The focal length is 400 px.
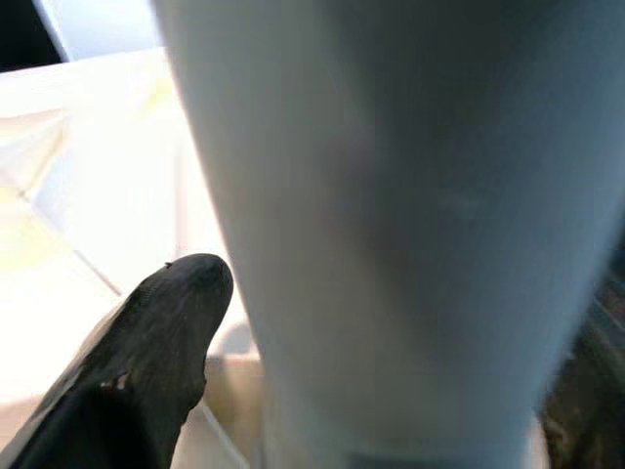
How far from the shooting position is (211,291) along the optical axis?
82mm

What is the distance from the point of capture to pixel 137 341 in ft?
0.203

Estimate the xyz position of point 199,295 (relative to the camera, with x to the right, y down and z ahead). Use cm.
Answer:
(-2.2, 1.3, 7.6)

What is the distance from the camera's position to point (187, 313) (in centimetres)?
7.1

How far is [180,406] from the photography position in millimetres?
79

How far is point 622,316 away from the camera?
0.061m

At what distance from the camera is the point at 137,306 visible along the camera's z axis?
0.074 meters

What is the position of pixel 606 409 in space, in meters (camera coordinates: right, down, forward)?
(0.049, 0.030, 0.065)

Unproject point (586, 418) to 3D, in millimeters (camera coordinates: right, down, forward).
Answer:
(48, 33, 69)

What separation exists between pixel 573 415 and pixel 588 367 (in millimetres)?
11

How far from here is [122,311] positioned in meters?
0.086

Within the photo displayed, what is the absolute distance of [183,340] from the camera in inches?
2.92

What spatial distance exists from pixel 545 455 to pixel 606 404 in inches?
0.53

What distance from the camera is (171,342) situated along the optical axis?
0.068 metres
